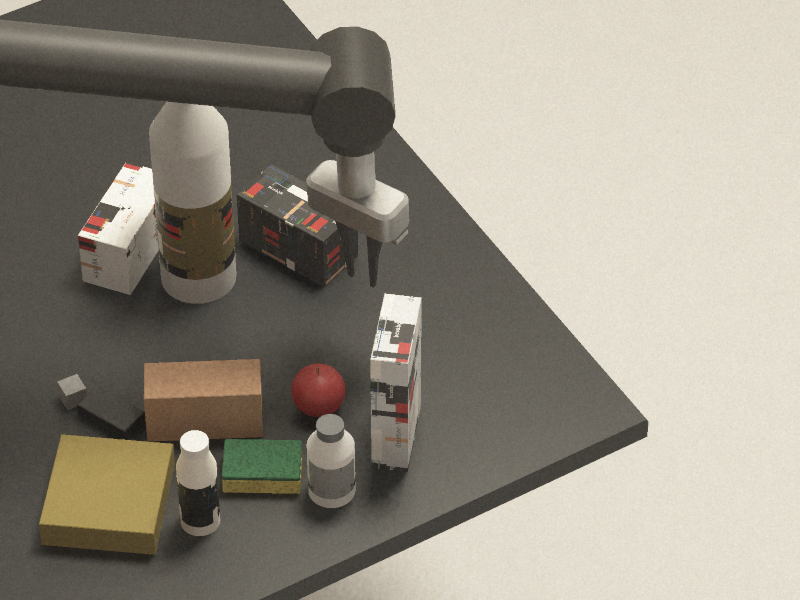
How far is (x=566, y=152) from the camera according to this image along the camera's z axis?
4.76 metres

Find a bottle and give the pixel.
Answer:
(197,485)

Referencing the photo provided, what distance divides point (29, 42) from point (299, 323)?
0.55 m

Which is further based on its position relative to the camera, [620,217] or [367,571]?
[620,217]

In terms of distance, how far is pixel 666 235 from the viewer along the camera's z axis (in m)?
4.64

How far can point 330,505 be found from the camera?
3.32 m

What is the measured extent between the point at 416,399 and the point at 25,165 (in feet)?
2.08

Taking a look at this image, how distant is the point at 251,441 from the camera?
3.35 m

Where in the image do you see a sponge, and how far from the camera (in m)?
(262, 466), 3.326 m

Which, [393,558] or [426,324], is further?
[393,558]

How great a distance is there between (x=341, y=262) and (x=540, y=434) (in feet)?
1.11

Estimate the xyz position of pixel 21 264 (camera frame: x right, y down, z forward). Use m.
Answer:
(-0.444, -0.042, 3.576)

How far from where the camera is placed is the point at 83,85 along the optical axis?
3142 mm

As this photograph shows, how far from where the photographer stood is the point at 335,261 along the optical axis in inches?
139.47

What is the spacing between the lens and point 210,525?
3288mm

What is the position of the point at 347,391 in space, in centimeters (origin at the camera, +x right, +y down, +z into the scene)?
(-5.9, 10.3, 343.9)

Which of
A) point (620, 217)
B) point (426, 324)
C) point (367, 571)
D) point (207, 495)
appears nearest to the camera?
point (207, 495)

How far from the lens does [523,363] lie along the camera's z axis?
3468 mm

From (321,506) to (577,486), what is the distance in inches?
40.52
